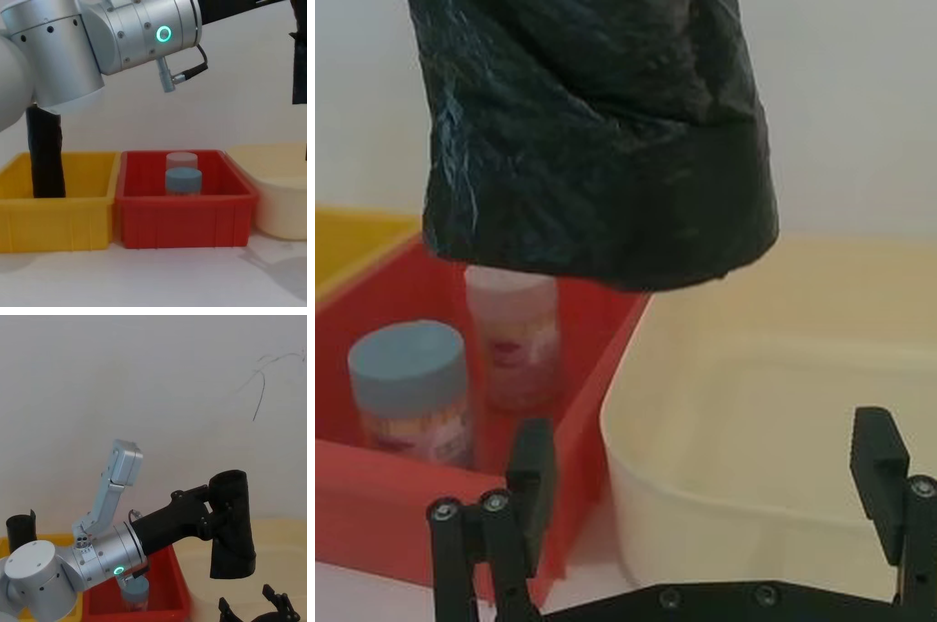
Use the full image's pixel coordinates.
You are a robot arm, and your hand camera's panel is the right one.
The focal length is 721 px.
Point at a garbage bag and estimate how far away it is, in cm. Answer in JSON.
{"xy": [599, 75], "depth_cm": 11.6}
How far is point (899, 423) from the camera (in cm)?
41.2
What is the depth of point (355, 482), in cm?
26.7
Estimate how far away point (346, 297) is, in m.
0.400
